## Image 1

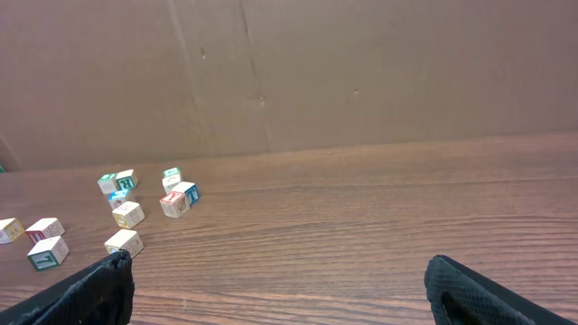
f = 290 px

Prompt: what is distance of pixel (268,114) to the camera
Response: around 61.9 cm

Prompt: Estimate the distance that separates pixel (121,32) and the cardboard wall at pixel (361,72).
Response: around 49.5 cm

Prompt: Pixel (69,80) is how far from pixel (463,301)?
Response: around 85.6 cm

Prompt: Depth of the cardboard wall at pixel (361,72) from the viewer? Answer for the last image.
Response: around 55.1 cm

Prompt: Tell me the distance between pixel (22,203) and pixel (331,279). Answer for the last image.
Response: around 68.3 cm

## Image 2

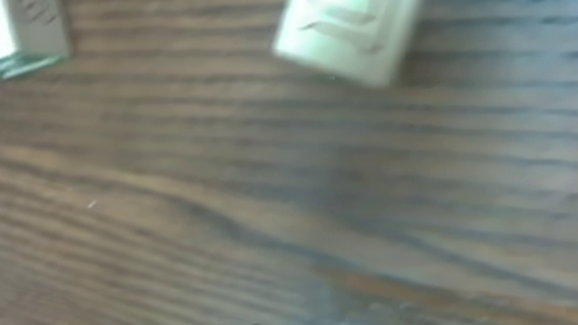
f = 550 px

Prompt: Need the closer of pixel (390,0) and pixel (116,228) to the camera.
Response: pixel (390,0)

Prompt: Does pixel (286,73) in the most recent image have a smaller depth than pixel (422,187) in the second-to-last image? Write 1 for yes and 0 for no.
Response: 1

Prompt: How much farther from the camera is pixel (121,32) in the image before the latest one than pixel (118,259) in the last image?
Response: 40.8 cm

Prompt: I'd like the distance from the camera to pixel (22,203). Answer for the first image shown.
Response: around 61.8 cm

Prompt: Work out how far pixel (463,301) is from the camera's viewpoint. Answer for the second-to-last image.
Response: around 7.7 cm

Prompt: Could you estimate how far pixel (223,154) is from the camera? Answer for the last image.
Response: around 17.7 cm

